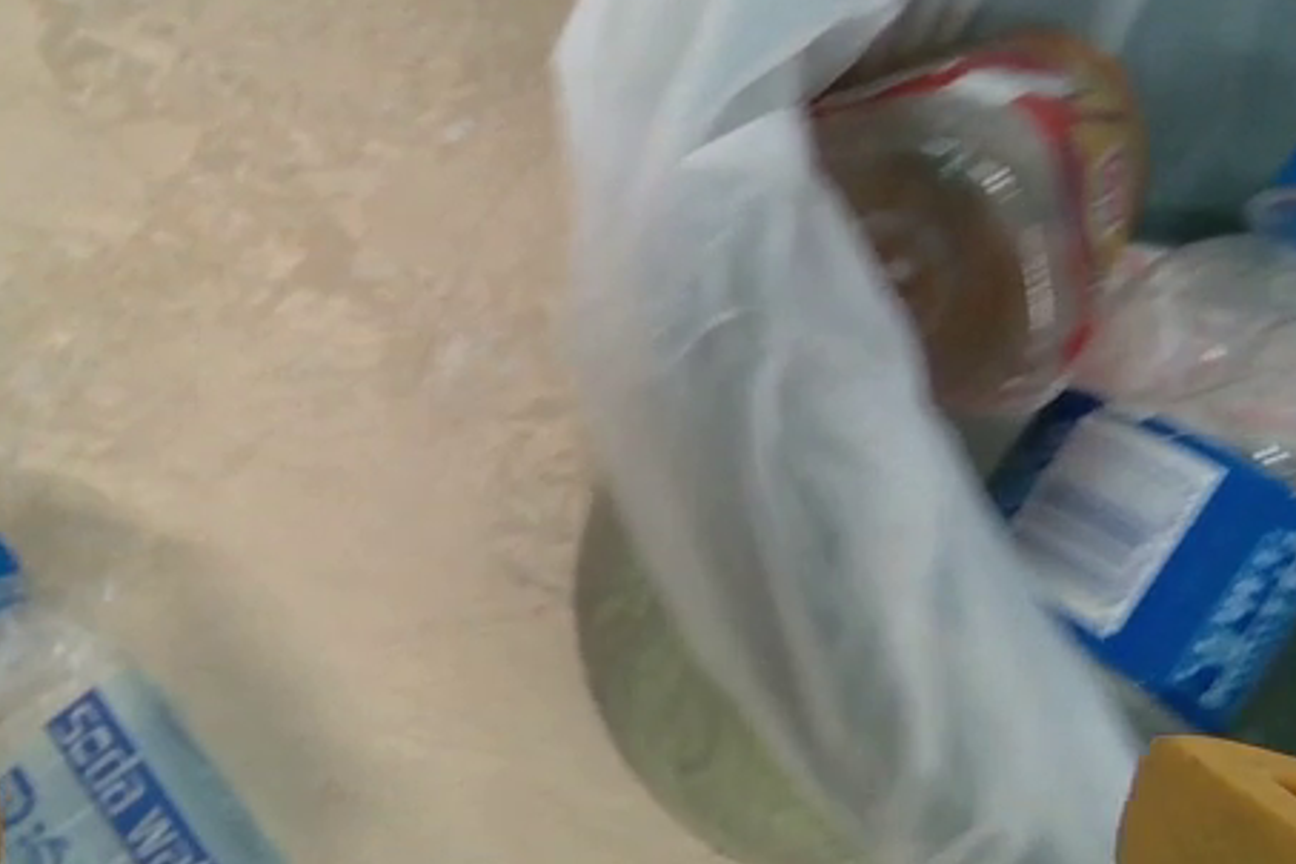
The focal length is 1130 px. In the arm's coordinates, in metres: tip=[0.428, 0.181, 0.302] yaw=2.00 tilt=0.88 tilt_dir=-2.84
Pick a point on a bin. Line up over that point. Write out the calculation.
Bin: pixel (756, 447)
Going straight down, the gripper lands at: (419, 838)
Error right in the image ≈ 0.026 m
Error up in the image ≈ 0.038 m
Image right, in the arm's axes = (cos(yaw), sin(yaw)) = (cos(2.00), sin(2.00)) = (-0.416, 0.909)
Image up, in the arm's axes = (-sin(yaw), cos(yaw)) = (-0.909, -0.416)
Move = error right * image right + error up * image up = 0.026 * (-0.416, 0.909) + 0.038 * (-0.909, -0.416) = (-0.045, 0.008) m
Target = tip + move = (0.428, 0.181) + (-0.045, 0.008) = (0.383, 0.189) m
Distance to move = sqrt((-0.045)^2 + 0.008^2) = 0.046 m
Lined up already (within 0.02 m)? 0.046 >= 0.02, so no
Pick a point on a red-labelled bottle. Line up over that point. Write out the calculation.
Red-labelled bottle: pixel (988, 236)
Going straight down, the gripper lands at: (419, 838)
Error right in the image ≈ 0.075 m
Error up in the image ≈ 0.084 m
Image right, in the arm's axes = (cos(yaw), sin(yaw)) = (cos(2.00), sin(2.00)) = (-0.416, 0.909)
Image up, in the arm's axes = (-sin(yaw), cos(yaw)) = (-0.909, -0.416)
Move = error right * image right + error up * image up = 0.075 * (-0.416, 0.909) + 0.084 * (-0.909, -0.416) = (-0.108, 0.033) m
Target = tip + move = (0.428, 0.181) + (-0.108, 0.033) = (0.320, 0.214) m
Distance to move = sqrt((-0.108)^2 + 0.033^2) = 0.113 m
Lined up already (within 0.02 m)? 0.113 >= 0.02, so no
